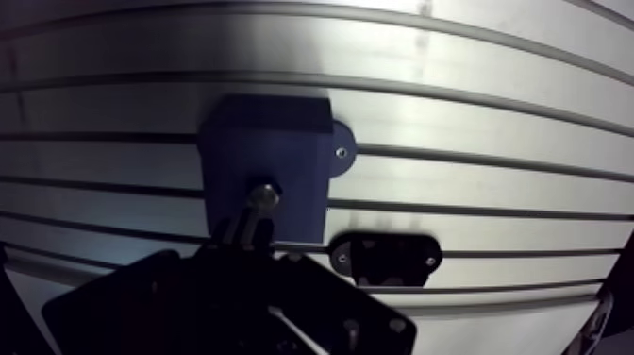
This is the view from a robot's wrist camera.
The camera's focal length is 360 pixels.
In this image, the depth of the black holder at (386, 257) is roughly 30.1 centimetres.
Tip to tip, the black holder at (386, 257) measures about 10.3 centimetres.
